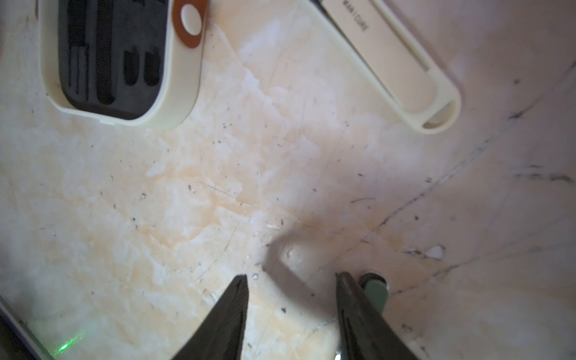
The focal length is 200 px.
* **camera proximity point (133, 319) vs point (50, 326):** point (133, 319)
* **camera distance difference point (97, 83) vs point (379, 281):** 1 inch
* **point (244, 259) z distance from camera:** 4 inches
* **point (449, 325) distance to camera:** 3 inches
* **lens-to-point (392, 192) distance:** 3 inches
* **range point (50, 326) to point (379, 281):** 11 inches
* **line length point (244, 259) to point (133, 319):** 4 inches
